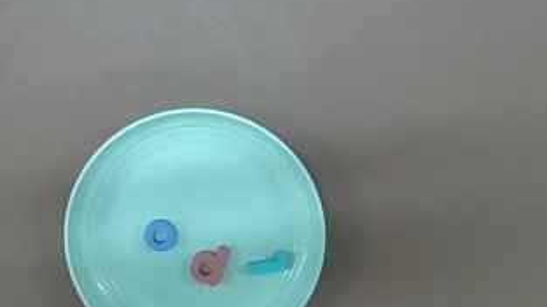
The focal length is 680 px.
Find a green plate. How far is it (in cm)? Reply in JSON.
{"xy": [203, 170], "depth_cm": 52.8}
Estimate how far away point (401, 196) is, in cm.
53.3
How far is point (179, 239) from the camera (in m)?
0.532
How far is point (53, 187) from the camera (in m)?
0.537
